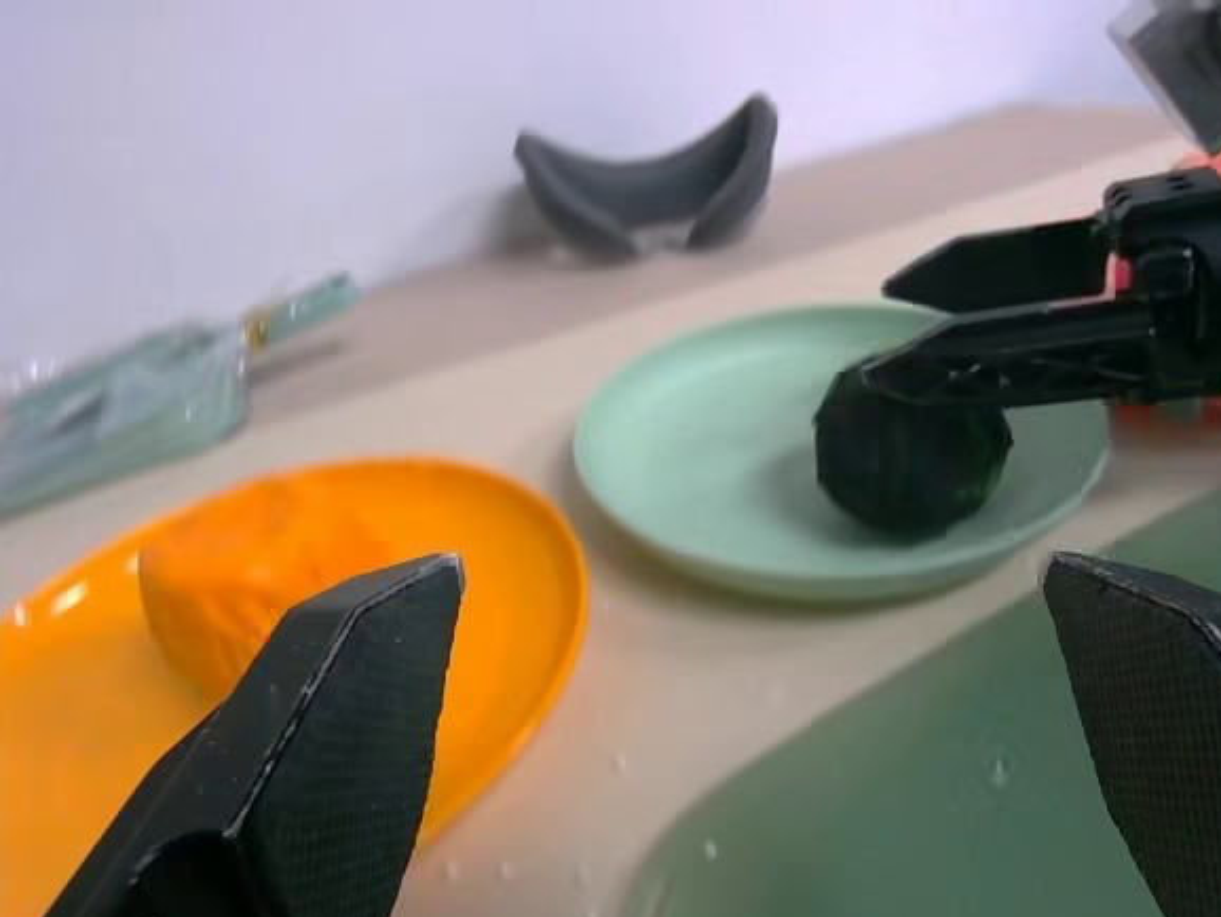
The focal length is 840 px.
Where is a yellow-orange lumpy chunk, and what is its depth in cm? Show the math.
Position in the image: (269, 544)
Opposite edges: (158, 642), (335, 498)
Apparent size = √((335 − 158)² + (642 − 498)²) = 228 px
Real size ≈ 6.2 cm
Distance from the camera = focal length × real size ÷ apparent size = 840 × 6.2 ÷ 228 = 22.8 cm
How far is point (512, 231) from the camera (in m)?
0.592
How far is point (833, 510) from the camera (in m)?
0.290
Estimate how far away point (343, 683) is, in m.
0.070
